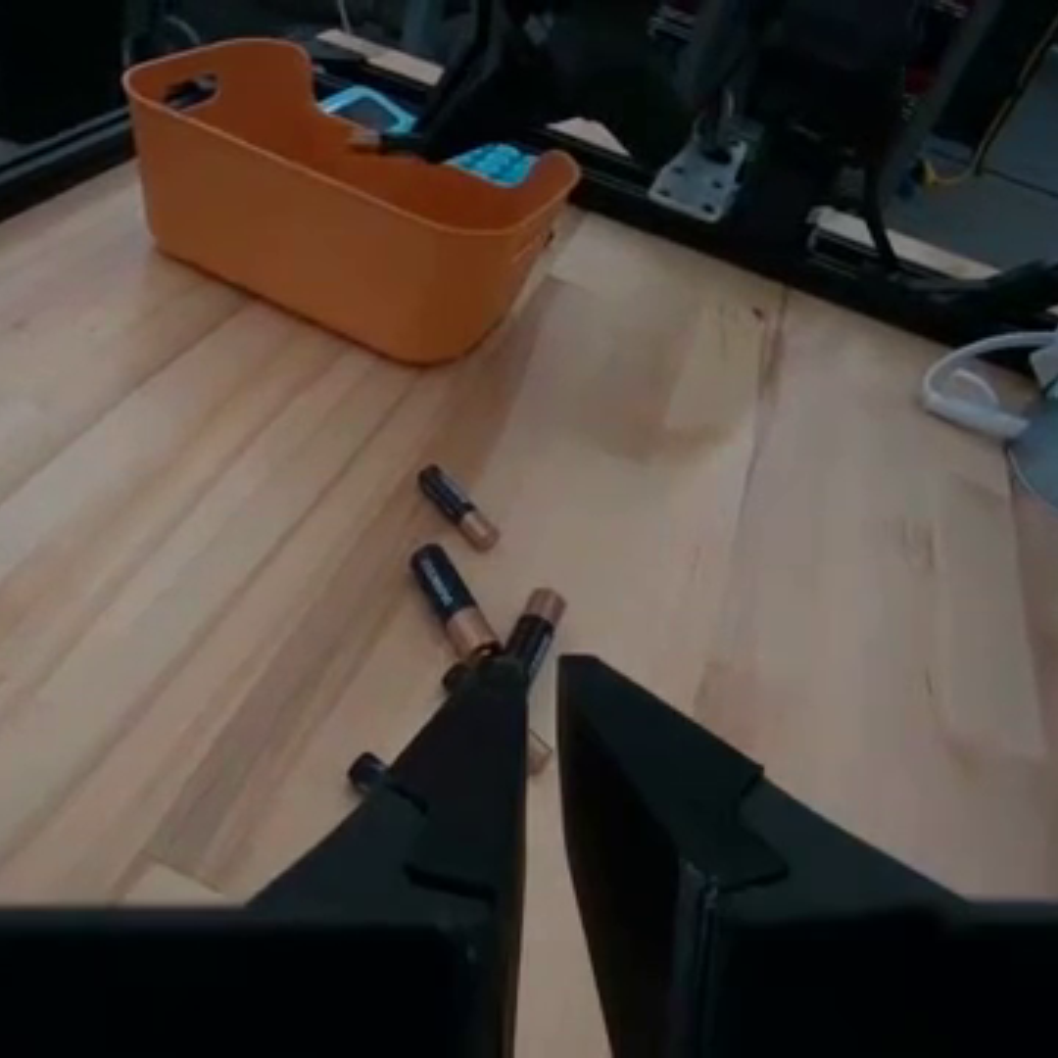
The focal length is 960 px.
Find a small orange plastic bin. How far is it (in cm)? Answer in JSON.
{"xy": [386, 245], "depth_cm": 41.4}
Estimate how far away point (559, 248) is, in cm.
59.2
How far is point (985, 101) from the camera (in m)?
3.42
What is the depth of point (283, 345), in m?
0.45
